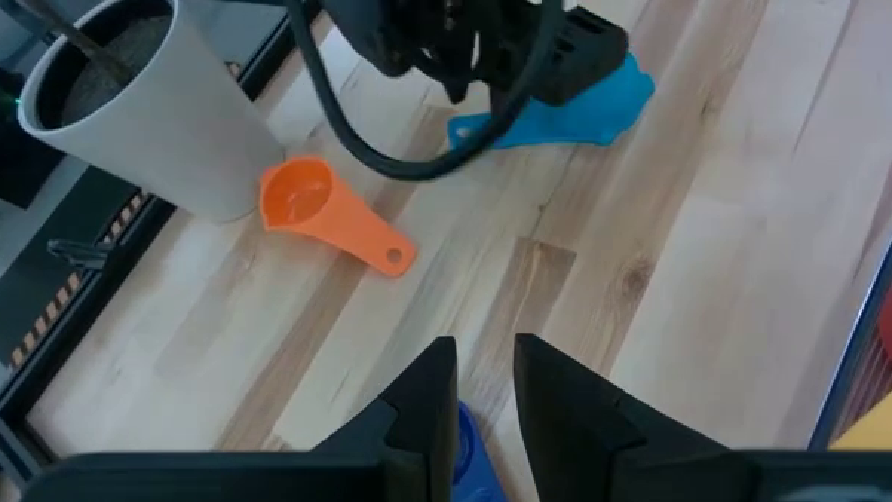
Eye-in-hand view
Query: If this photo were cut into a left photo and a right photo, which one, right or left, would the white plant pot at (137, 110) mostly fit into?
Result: left
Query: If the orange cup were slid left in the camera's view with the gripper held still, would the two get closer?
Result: no
